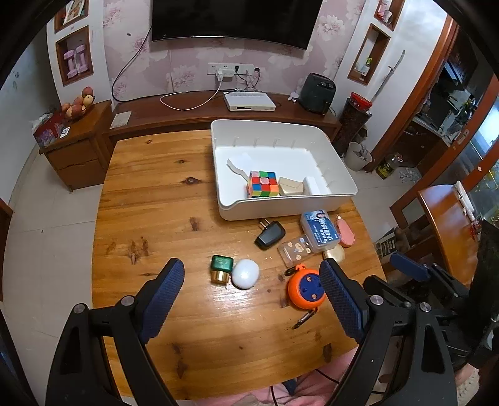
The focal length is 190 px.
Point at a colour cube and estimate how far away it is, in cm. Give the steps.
Pixel: (262, 184)
Opposite edges: (248, 184), (277, 183)
Size in the image = √((277 - 248)² + (184 - 183)²) = 29 px
True size ≈ 6.0 cm
Depth = focal length · true size / size in the image = 190 · 6.0 / 29 = 39.3 cm
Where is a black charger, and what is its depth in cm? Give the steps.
Pixel: (274, 231)
Opposite edges: (254, 242), (280, 223)
Size in the image = √((280 - 254)² + (242 - 223)²) = 32 px
True size ≈ 6.2 cm
Depth = focal length · true size / size in the image = 190 · 6.2 / 32 = 36.8 cm
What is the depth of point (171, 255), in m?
0.33
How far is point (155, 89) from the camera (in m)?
1.07
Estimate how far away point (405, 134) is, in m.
1.28
